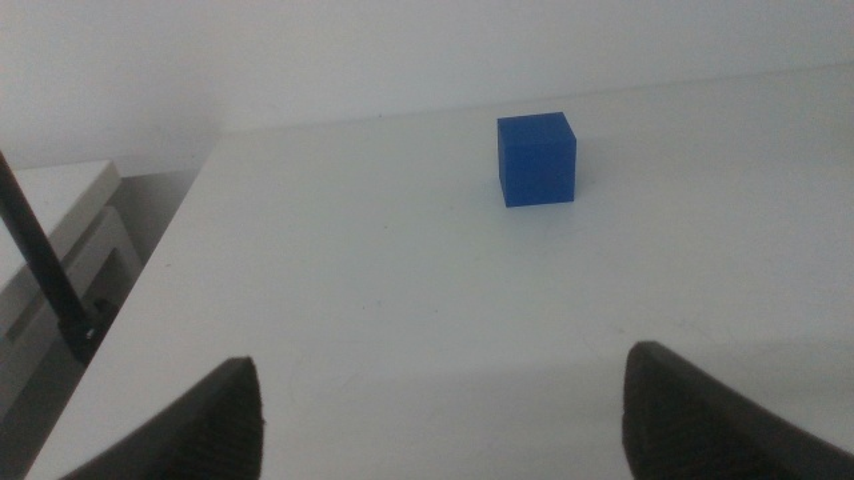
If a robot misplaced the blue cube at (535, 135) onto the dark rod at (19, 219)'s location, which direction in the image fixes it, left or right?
right

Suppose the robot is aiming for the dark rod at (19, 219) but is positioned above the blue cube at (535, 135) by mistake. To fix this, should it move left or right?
left

